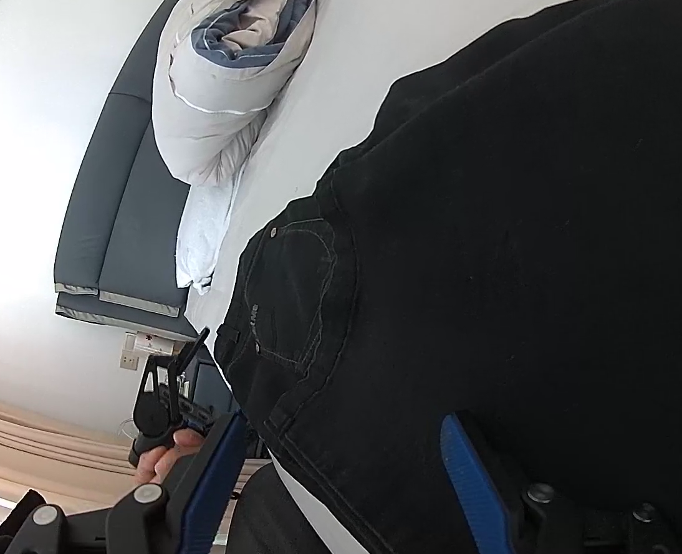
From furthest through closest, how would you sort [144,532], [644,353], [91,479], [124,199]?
[124,199], [91,479], [644,353], [144,532]

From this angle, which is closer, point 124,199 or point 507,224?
point 507,224

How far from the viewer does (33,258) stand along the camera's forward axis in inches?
51.25

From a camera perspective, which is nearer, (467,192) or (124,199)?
(467,192)

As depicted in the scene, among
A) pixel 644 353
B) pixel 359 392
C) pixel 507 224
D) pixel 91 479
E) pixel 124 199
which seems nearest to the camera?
pixel 644 353

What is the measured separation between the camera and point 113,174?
1.316 m

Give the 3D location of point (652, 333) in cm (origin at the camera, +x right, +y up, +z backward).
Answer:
(8.1, -1.2, -7.5)

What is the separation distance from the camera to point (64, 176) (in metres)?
1.334

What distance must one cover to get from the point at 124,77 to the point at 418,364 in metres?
1.769

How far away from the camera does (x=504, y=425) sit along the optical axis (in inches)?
4.33

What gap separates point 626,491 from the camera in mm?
69

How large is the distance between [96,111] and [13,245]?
71.0 cm

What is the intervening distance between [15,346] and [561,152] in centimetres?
198.7

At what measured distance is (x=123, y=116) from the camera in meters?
1.318

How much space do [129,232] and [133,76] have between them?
0.704 m

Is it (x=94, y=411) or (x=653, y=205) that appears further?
(x=94, y=411)

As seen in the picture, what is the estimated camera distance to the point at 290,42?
72.1 centimetres

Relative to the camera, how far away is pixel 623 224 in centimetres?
8.8

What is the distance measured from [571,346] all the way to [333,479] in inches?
4.94

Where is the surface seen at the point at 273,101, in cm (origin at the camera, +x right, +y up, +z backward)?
(-15.9, 42.4, -84.6)

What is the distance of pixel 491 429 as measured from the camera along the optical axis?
0.113 metres

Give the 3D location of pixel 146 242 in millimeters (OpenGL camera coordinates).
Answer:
(-765, 153, -1380)

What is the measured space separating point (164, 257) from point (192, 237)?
0.343 meters
